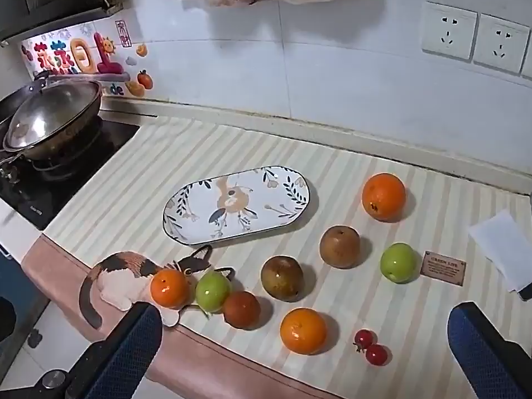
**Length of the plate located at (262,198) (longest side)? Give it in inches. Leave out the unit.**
11.0

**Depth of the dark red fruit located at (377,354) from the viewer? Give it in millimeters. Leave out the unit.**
427

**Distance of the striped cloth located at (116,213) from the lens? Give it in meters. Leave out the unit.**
0.665

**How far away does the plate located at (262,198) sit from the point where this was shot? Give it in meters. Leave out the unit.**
0.653

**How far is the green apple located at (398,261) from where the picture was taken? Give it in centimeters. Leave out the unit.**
49.6

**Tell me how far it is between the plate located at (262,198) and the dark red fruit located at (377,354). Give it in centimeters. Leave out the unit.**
35.8

